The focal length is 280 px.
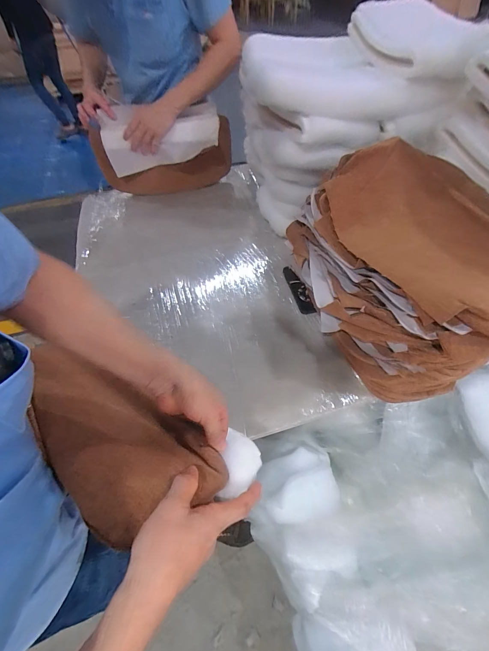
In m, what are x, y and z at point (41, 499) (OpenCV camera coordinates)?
(-0.232, 0.200, 0.321)

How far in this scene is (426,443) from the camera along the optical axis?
0.727 m

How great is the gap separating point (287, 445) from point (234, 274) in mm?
584

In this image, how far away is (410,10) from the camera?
0.746m

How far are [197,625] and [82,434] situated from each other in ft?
3.393

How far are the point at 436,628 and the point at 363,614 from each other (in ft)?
0.559

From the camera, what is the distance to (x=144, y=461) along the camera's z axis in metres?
0.350

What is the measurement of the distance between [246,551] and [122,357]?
1.077 m

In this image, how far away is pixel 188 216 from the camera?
97.5 centimetres

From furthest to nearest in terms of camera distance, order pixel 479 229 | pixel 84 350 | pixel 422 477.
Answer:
pixel 422 477
pixel 479 229
pixel 84 350

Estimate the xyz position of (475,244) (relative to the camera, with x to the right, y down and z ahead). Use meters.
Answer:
(0.405, -0.143, 0.493)

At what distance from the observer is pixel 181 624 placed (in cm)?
94.3

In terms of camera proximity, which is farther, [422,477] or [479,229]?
[422,477]

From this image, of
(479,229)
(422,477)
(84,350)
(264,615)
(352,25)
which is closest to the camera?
(84,350)

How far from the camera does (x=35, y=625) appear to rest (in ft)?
1.233

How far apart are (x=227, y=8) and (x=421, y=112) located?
0.562 m

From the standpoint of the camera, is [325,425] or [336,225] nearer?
[336,225]

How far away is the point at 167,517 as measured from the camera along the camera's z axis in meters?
0.285

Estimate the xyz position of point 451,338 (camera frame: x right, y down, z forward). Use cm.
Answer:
(31.2, 2.0, 42.3)

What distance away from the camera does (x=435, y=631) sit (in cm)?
68.6

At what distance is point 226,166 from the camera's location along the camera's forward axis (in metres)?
1.005

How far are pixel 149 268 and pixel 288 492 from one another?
0.760 meters

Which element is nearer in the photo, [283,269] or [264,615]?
[283,269]
